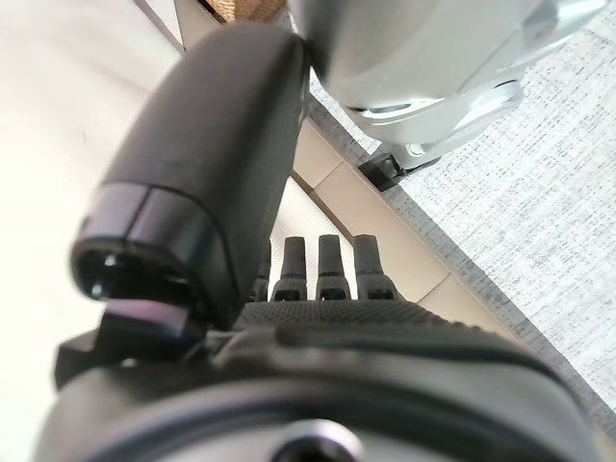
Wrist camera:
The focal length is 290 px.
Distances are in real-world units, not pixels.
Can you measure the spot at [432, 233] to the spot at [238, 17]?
23.4in
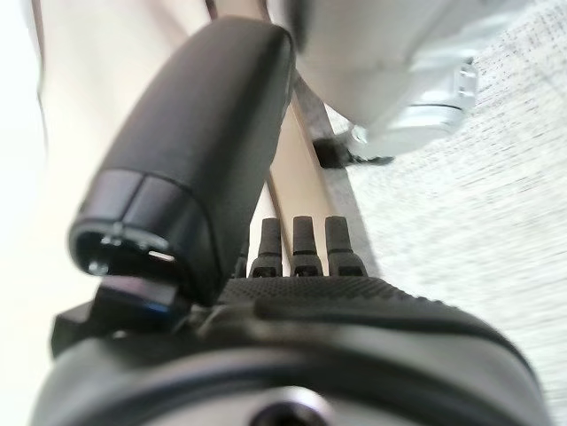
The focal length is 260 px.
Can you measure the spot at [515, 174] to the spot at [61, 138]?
30.7in
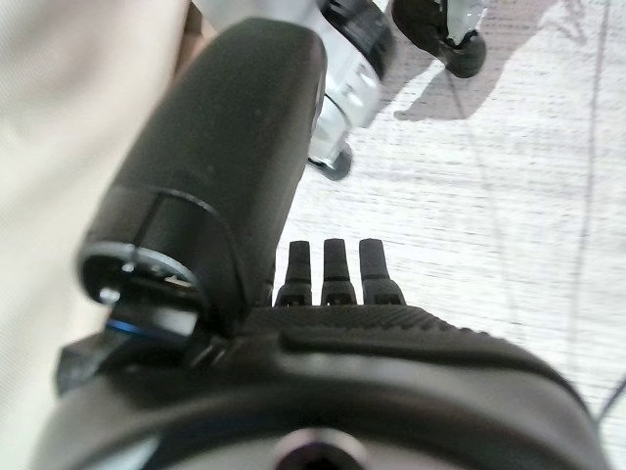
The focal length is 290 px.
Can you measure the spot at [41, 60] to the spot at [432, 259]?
25.0in
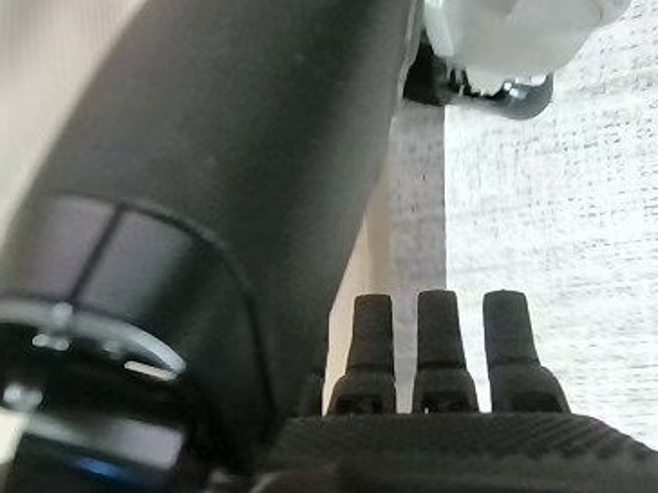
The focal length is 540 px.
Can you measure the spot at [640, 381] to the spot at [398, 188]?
13.4in
